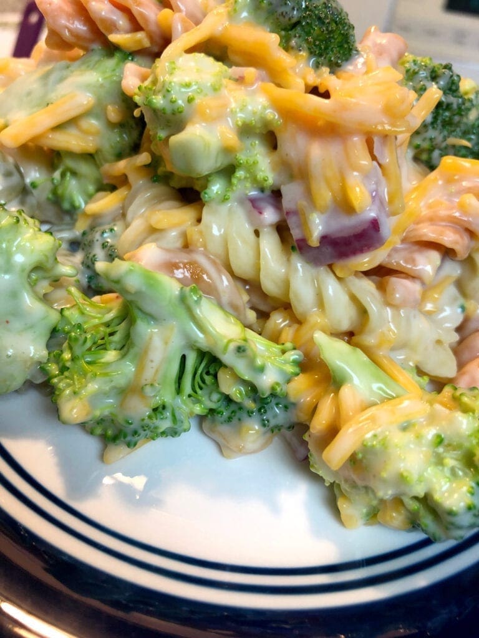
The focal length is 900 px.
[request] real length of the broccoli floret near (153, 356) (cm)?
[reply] 4.0 cm
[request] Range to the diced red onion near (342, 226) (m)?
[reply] 0.146 m
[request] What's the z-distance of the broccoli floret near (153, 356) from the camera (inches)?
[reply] 5.6 in
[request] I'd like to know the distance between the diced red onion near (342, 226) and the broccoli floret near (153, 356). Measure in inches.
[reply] 1.5 in
